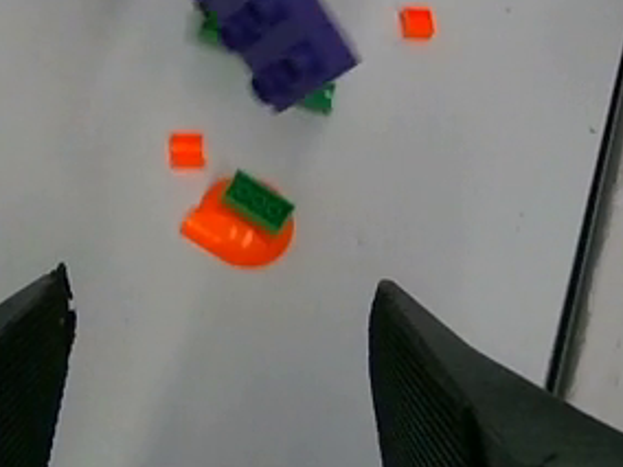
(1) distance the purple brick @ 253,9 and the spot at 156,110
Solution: Straight line: 0.225 m.
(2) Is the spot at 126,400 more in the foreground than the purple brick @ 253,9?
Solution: No
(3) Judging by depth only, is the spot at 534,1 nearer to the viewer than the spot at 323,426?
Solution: No
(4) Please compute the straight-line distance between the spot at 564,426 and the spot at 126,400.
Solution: Straight line: 0.306 m.
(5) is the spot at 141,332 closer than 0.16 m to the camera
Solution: No
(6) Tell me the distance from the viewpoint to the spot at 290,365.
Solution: Around 0.398 m.
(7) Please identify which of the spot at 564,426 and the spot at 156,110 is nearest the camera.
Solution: The spot at 564,426 is the nearer one.
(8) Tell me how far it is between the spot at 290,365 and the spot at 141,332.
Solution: Approximately 0.070 m.
